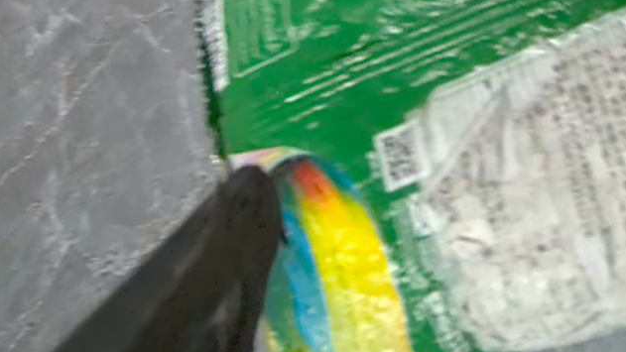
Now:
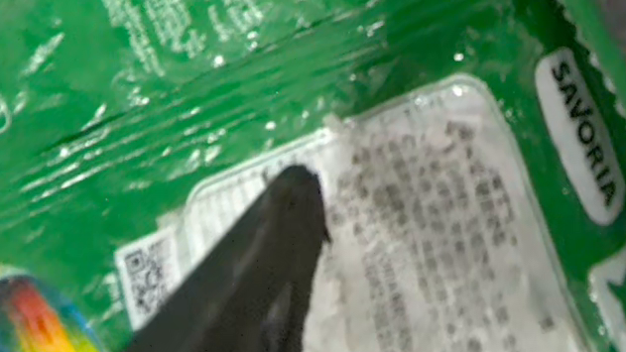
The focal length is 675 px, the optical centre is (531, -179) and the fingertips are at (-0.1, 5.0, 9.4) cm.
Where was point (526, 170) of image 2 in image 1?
out of view
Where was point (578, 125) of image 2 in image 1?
out of view
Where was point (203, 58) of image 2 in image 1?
out of view
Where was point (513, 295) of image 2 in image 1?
out of view
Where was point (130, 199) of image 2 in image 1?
[386, 100]
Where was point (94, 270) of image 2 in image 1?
[359, 149]
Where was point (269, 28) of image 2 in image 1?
out of view
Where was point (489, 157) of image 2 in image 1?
out of view
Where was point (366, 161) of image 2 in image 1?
[564, 69]
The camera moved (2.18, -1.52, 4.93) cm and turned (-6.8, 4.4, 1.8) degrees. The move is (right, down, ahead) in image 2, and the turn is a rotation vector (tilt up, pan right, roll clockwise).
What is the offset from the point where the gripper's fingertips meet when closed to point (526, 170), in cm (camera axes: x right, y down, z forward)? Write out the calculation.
Same point in image 1: out of view, so can't triangulate
Depth by eye ~ 9.2 cm
Right of the camera ~ -0.1 cm
Down from the camera ~ 4.5 cm
Offset = (right, down, depth) - fingertips = (-0.1, 4.5, 9.2) - (-0.1, 5.0, 9.4) = (0.0, -0.5, -0.2) cm
Between the fingers? yes
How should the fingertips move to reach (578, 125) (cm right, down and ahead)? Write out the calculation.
Same point in image 1: out of view, so can't triangulate
Depth by eye ~ 9.2 cm
Right of the camera ~ 0.7 cm
Down from the camera ~ 3.9 cm
Offset = (right, down, depth) - fingertips = (0.7, 3.9, 9.2) - (-0.1, 5.0, 9.4) = (0.8, -1.1, -0.2) cm
Between the fingers? maybe
